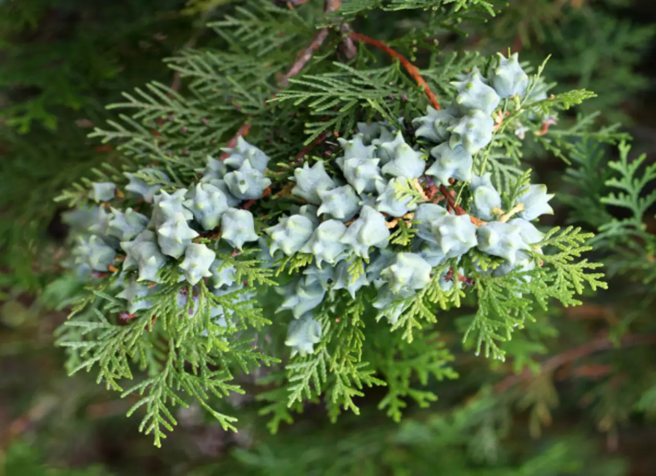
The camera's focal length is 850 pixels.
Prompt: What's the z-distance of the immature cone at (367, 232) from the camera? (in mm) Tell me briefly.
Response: 289mm, roughly.

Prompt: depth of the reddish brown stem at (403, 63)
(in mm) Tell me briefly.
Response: The camera is 347mm from the reddish brown stem at (403, 63).

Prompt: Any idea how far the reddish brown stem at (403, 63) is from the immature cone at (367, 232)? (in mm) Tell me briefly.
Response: approx 92mm

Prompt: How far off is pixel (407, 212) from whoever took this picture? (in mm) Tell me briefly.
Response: 303mm or so.

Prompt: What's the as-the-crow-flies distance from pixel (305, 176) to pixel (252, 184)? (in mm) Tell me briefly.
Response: 24mm

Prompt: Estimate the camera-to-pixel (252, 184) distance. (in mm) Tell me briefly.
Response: It's about 319mm away.

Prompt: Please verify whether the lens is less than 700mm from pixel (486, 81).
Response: Yep

